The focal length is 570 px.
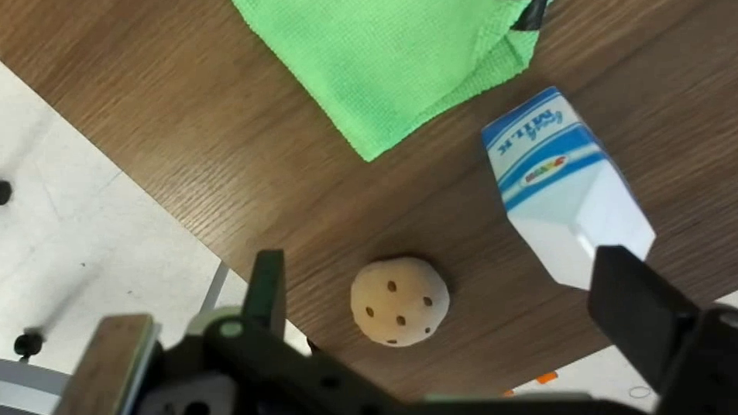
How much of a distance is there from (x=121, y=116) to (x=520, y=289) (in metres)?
0.234

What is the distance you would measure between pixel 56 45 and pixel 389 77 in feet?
0.534

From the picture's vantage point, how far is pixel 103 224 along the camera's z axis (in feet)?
3.845

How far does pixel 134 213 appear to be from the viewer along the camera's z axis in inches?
45.28

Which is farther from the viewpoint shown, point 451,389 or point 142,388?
point 451,389

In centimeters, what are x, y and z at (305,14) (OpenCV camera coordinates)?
(-2.7, -8.1, 23.7)

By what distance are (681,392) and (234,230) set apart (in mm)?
258

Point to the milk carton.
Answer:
[567,188]

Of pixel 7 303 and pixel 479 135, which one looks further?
pixel 7 303

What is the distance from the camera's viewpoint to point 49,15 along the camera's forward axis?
26.2cm

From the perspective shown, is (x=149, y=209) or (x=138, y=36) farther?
(x=149, y=209)

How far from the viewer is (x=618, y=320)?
151mm

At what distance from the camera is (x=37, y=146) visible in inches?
42.63

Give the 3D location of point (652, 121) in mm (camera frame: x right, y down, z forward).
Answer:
(130, -39, 268)

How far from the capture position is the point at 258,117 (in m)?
0.281

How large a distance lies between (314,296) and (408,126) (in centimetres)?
12.8

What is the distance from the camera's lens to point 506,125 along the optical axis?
0.256 meters

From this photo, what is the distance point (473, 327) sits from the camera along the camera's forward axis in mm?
341
